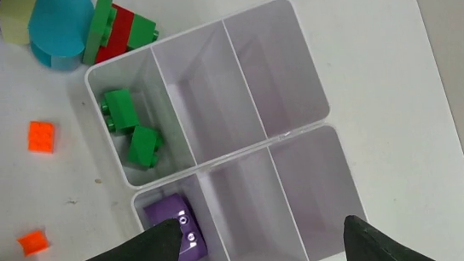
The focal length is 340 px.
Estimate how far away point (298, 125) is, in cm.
28.6
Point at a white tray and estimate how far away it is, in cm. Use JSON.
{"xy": [229, 89], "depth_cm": 26.8}
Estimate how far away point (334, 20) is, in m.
0.43
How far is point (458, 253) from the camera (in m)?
0.48
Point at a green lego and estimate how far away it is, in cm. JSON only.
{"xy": [117, 106], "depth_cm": 27.8}
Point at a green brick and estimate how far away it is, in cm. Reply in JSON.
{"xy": [144, 33], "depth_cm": 29.7}
